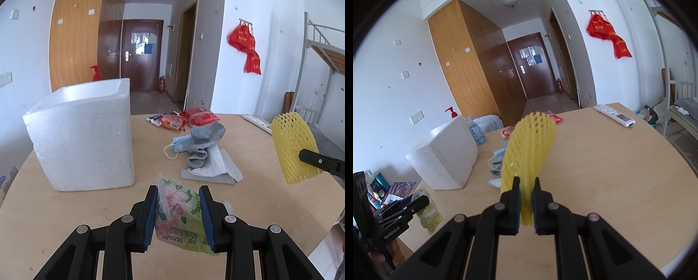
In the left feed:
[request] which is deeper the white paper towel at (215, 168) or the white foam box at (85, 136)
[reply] The white paper towel
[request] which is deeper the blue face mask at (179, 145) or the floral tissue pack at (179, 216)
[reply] The blue face mask
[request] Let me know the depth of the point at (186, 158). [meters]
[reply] 0.346 meters
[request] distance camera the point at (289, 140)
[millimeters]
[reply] 179 millimeters
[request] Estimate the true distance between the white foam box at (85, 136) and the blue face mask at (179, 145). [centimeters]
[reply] 21.3 centimeters
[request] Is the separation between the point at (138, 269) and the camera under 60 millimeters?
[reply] No
